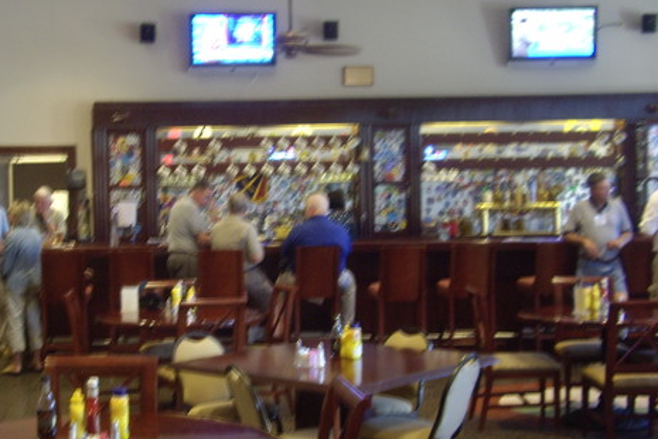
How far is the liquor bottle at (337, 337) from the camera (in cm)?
530.9
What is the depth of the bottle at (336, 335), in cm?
530.9
